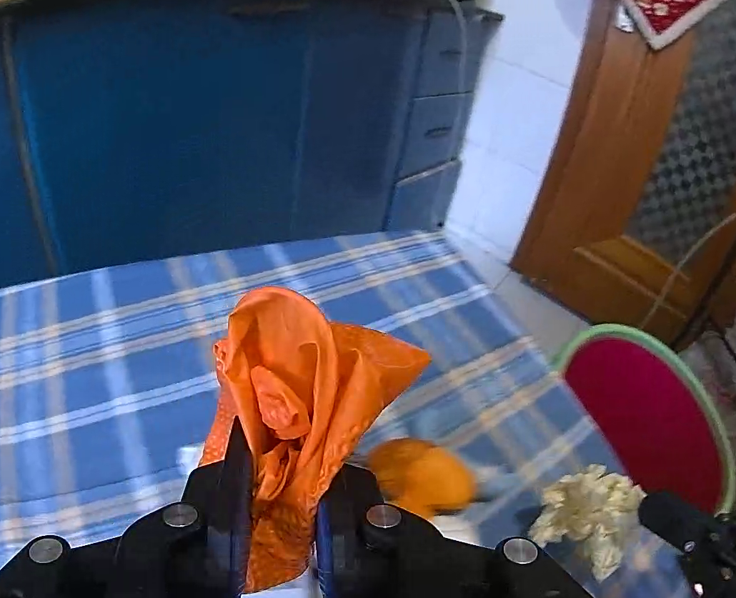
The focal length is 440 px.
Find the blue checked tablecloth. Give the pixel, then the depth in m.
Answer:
[26, 399], 0.220 m

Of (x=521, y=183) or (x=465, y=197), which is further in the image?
(x=465, y=197)

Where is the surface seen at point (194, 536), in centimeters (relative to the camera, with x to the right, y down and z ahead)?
(-3.0, 4.4, 6.7)

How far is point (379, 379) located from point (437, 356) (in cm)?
23.0

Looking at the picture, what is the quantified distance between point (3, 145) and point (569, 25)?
4.315 ft

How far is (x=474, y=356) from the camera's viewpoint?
332mm

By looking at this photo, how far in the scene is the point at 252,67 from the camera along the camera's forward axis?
1.910ft

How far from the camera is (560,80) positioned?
3.552 feet

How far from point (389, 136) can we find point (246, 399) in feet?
3.26

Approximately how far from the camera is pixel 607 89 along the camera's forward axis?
958 mm

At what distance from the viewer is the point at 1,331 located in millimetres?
252

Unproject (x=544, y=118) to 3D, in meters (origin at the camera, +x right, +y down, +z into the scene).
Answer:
(0.547, -0.532, 1.174)

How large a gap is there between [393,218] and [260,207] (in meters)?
0.53

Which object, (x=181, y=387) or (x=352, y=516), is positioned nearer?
(x=352, y=516)

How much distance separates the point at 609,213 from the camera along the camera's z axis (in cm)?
113.0

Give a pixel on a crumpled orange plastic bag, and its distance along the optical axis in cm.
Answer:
[304, 392], 9.9 cm

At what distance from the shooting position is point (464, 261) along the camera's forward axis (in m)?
0.43

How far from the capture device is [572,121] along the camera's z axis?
1.07m

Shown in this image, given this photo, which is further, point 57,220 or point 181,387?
point 57,220
